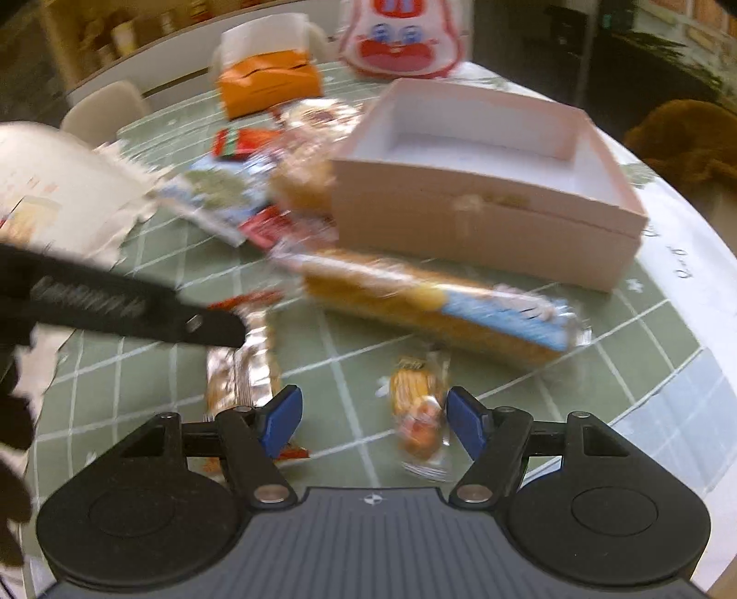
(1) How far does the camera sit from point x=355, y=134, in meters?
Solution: 0.211 metres
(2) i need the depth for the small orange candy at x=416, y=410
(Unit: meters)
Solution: 0.146 metres
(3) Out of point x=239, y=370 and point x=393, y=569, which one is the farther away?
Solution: Point x=239, y=370
